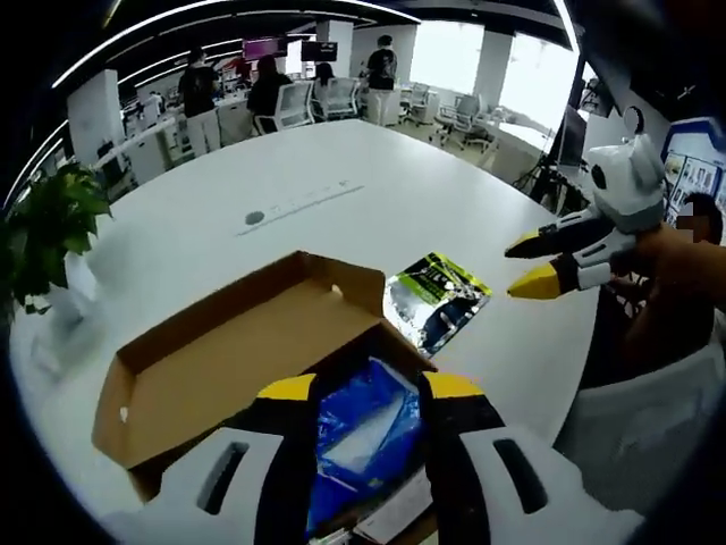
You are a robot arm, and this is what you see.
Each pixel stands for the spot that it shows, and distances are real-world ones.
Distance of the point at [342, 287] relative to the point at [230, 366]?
13.4 cm

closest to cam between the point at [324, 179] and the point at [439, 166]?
the point at [324, 179]

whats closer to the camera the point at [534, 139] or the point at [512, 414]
the point at [512, 414]

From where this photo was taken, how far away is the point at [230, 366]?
17.6 cm

